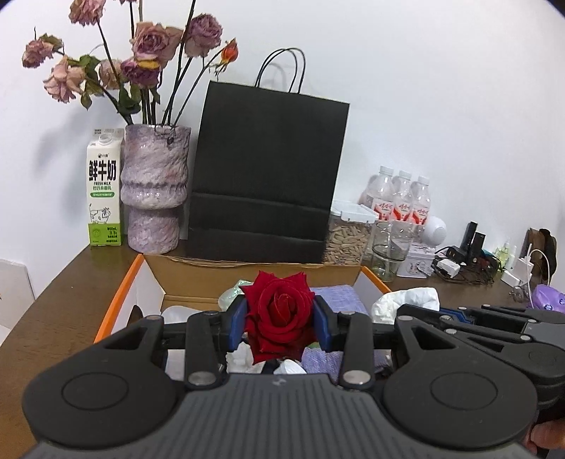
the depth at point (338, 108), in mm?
Looks like 415 millimeters.
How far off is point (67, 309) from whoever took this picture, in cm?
Looks like 26.8 centimeters.
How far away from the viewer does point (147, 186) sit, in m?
The camera is 0.405 meters from point (147, 186).
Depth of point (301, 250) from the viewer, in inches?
19.9 inches, roughly.
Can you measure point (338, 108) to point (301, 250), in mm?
I get 273 millimeters.
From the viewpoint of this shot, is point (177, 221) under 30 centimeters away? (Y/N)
N
